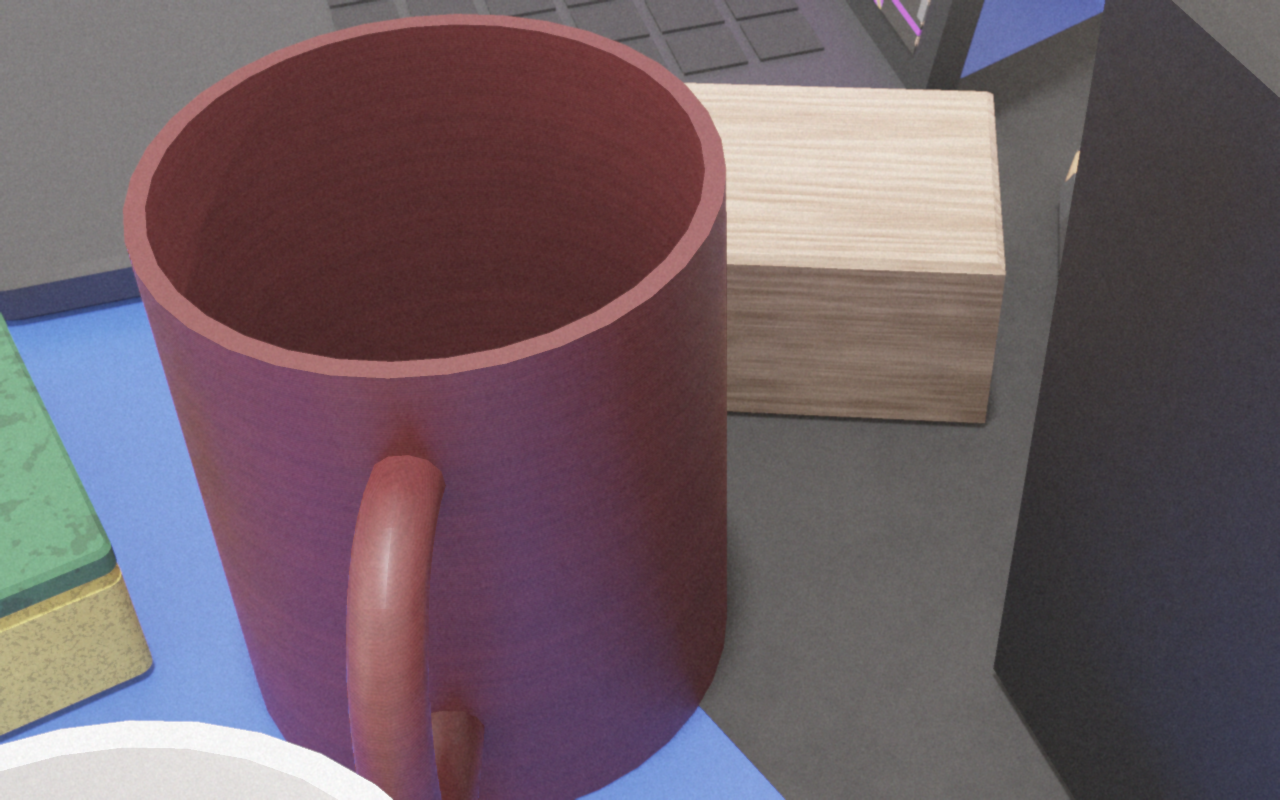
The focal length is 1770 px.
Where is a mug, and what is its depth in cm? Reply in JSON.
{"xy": [511, 448], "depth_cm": 22.9}
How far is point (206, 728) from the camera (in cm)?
16.7
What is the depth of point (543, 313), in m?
0.316
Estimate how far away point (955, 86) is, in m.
0.402
